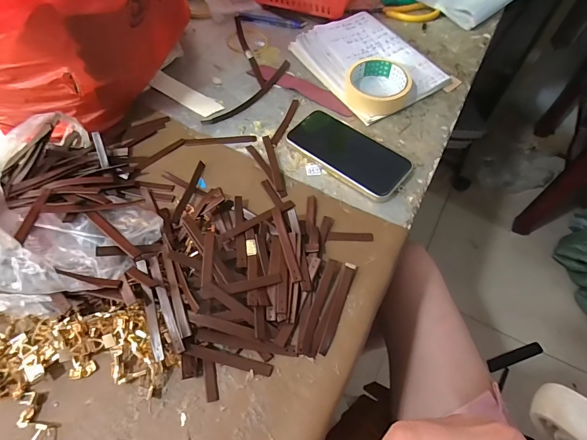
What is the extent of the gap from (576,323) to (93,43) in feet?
4.37

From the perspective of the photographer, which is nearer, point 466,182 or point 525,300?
point 525,300

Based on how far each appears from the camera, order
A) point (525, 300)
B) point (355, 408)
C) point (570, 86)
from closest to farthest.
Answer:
point (355, 408) → point (525, 300) → point (570, 86)

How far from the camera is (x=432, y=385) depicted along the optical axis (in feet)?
1.55

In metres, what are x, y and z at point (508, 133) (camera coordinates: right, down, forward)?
(0.798, -0.322, 1.290)

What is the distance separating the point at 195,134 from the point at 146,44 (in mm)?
133

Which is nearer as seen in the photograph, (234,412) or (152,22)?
(234,412)

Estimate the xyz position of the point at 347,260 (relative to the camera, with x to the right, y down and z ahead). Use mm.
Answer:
(59, 44, 377)

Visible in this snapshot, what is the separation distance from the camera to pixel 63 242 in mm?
341

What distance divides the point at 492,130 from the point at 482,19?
86.0 centimetres

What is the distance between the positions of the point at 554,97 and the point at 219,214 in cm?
154.1

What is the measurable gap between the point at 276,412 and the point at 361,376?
584mm

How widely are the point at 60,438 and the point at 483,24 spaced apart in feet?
2.65

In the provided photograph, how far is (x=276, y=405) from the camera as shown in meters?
0.30

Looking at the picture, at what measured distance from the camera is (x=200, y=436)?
293mm

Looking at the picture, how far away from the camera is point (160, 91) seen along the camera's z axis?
0.53 metres

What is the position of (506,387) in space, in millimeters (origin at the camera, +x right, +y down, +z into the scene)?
(591, 465, 966)

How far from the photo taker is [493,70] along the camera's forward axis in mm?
1243

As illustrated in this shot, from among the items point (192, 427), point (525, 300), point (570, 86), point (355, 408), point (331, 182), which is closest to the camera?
point (192, 427)

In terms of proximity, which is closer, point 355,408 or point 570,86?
point 355,408

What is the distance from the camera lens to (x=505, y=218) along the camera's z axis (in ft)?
4.09

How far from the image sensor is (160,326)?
31.7cm

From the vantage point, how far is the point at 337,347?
1.078 feet
